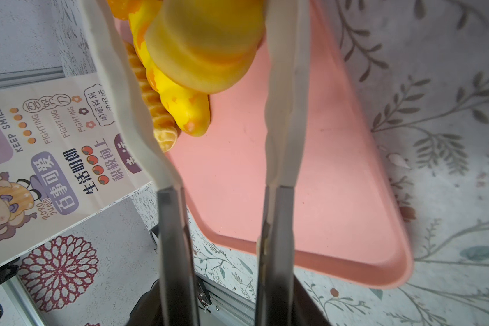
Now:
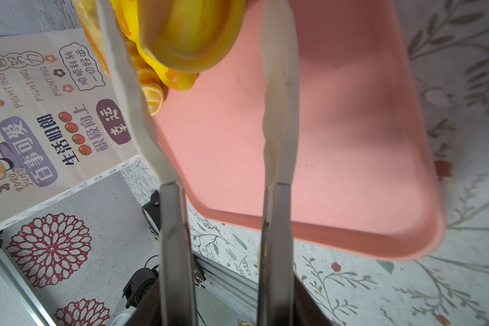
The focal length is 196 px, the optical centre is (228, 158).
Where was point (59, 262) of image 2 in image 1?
[66, 285]
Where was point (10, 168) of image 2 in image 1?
[38, 198]
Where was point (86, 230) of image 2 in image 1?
[94, 252]
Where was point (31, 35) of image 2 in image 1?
[61, 80]
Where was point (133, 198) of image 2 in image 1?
[139, 220]
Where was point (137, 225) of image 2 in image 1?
[143, 246]
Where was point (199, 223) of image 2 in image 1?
[206, 247]
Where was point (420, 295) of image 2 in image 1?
[407, 320]
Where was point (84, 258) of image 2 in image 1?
[90, 281]
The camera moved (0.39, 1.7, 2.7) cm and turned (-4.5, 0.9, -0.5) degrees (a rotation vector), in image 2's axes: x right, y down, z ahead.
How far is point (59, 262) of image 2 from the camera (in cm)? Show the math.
Same point in image 1: (66, 285)
Lens distortion: small, but non-square pixels can throw off triangulation
Depth: about 63.4 cm
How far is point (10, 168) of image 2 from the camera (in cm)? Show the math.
Same point in image 1: (38, 198)
Lens distortion: small
With the camera's turn undone = (38, 198) rotated by (4.5, -0.9, 0.5) degrees = (34, 181)
Disparity in x = 34 - 10 = 24 px
Pixels from centre = 34 - 228 = -194 px
Depth = (focal length * move right - pixels from centre * move ahead) / disparity = (196 * 0.39 - (-194) * 2.7) / 24 = (76.44 - (-523.8)) / 24 = 600.24 / 24 = 25.0 cm
